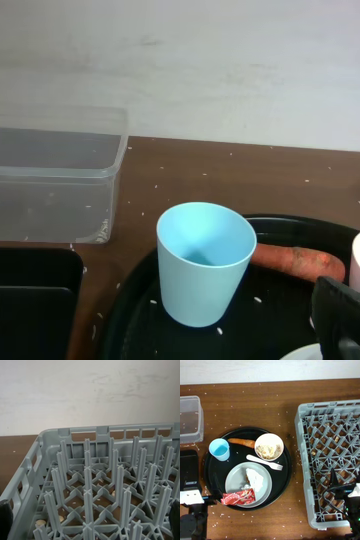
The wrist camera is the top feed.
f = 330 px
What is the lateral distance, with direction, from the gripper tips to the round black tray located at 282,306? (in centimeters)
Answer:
Right: 11.5 cm.
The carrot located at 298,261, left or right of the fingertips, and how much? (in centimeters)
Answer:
Right: 13.7 cm.
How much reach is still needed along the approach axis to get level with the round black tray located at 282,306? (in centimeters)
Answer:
14.5 cm.
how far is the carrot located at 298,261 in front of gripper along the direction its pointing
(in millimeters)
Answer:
175 mm.
